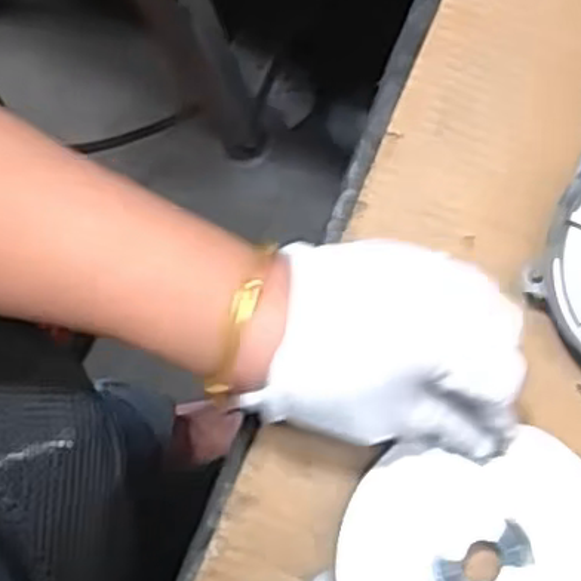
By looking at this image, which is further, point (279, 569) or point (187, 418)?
point (187, 418)

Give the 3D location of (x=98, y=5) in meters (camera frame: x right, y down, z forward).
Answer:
(-0.282, -0.423, 1.278)

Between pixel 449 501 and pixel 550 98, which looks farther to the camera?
pixel 550 98

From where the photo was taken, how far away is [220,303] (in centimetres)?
31.4

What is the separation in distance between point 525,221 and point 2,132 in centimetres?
22.2

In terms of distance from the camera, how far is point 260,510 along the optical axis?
381mm

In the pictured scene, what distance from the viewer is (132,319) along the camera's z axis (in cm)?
31.1

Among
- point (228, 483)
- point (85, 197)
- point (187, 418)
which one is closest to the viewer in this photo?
point (85, 197)

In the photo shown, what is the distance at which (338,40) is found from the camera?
1.157m

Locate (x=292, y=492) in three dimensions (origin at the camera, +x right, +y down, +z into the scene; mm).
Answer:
(2, 85, 380)

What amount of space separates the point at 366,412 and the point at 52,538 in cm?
12.9

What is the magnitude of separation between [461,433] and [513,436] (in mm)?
25

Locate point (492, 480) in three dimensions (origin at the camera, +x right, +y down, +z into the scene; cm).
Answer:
(8.4, 7.8, 35.5)

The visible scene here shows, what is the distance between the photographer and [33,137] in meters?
0.308

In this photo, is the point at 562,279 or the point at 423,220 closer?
the point at 562,279

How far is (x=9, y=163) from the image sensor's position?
0.296 metres

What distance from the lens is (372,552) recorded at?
35.7 cm

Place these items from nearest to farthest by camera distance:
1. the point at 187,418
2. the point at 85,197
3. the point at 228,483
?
the point at 85,197
the point at 228,483
the point at 187,418

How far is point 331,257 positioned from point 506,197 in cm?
10.0

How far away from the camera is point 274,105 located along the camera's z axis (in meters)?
1.250

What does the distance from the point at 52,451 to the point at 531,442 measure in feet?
0.635

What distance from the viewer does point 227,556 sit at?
0.380 meters

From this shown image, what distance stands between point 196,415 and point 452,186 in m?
0.794
